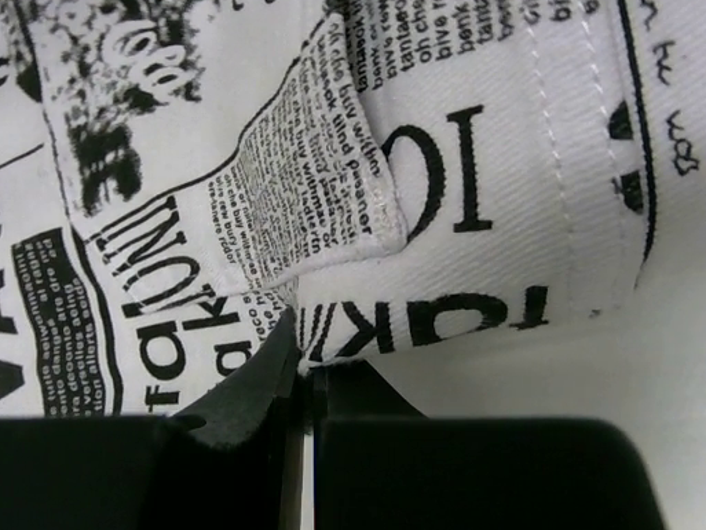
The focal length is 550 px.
the spot at (472, 55) depth estimate - 9 centimeters.
the spot at (193, 291) depth estimate - 16 centimeters.
the spot at (377, 379) depth estimate - 9 centimeters.
